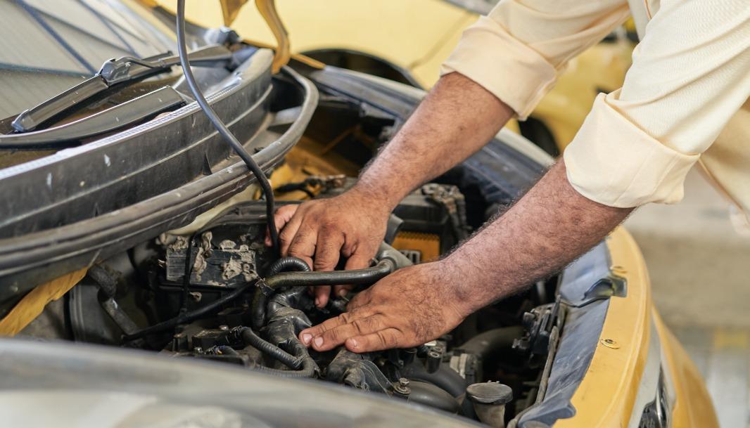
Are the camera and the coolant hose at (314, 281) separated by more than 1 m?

Yes.

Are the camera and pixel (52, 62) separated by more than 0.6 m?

Yes.

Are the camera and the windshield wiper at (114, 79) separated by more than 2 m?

No.

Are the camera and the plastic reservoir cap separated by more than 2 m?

No.

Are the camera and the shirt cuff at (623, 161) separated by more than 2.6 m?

No.

